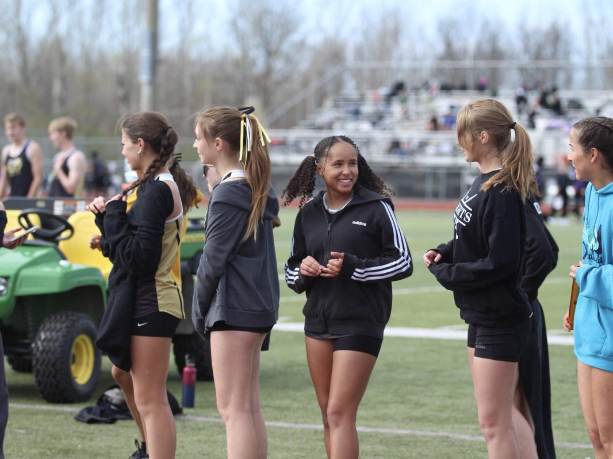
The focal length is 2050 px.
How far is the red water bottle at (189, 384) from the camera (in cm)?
1425.8
